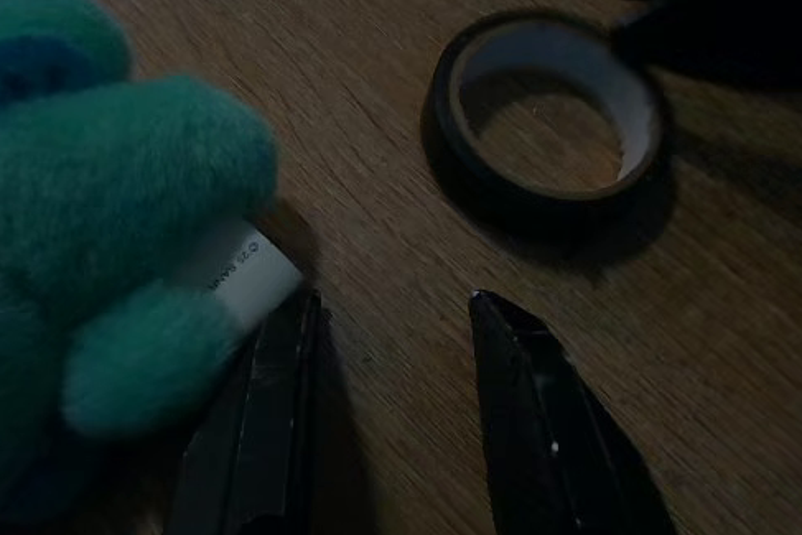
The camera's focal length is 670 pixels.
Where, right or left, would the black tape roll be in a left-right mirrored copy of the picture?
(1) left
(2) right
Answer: 1
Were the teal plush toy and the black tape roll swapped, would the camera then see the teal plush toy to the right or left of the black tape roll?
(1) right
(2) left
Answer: 1
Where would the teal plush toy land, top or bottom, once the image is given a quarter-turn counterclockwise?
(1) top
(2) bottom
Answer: 2
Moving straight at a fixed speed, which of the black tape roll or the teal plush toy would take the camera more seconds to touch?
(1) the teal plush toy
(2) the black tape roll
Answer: 2
